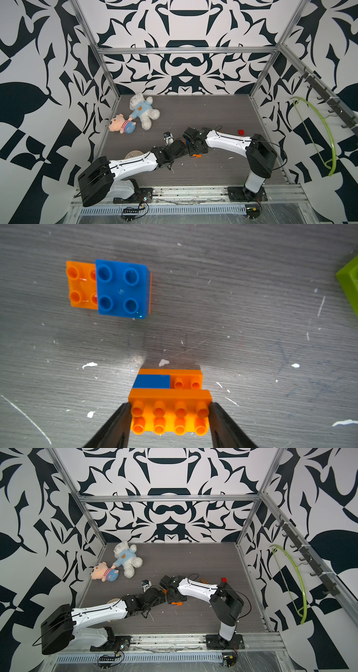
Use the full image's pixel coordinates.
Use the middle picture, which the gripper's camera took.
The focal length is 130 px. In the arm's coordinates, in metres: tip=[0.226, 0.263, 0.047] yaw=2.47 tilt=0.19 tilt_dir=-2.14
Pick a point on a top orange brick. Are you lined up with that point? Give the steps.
Top orange brick: at (170, 419)
Going straight down, the gripper lands at: (175, 408)
Error right in the image ≈ -0.003 m
Error up in the image ≈ -0.004 m
Image right, in the arm's axes = (cos(yaw), sin(yaw)) = (cos(2.47), sin(2.47)) = (-0.783, 0.622)
Image up, in the arm's axes = (-sin(yaw), cos(yaw)) = (-0.622, -0.783)
Move = error right · image right + error up · image up = -0.003 · (-0.783, 0.622) + (-0.004) · (-0.622, -0.783) = (0.005, 0.001) m
Goal = tip + move = (0.226, 0.263) + (0.005, 0.001) = (0.231, 0.264) m
Distance to move = √(0.005² + 0.001²) = 0.005 m
Lined up (within 0.02 m)? 0.005 < 0.02, so yes
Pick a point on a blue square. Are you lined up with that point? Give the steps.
Blue square: at (120, 288)
Going straight down, the gripper lands at: (175, 408)
Error right in the image ≈ -0.036 m
Error up in the image ≈ 0.081 m
Image right, in the arm's axes = (cos(yaw), sin(yaw)) = (cos(2.47), sin(2.47)) = (-0.783, 0.622)
Image up, in the arm's axes = (-sin(yaw), cos(yaw)) = (-0.622, -0.783)
Move = error right · image right + error up · image up = -0.036 · (-0.783, 0.622) + 0.081 · (-0.622, -0.783) = (-0.022, -0.086) m
Goal = tip + move = (0.226, 0.263) + (-0.022, -0.086) = (0.204, 0.177) m
Distance to move = √((-0.022)² + (-0.086)²) = 0.089 m
Lined up (within 0.02 m)? 0.089 ≥ 0.02, so no
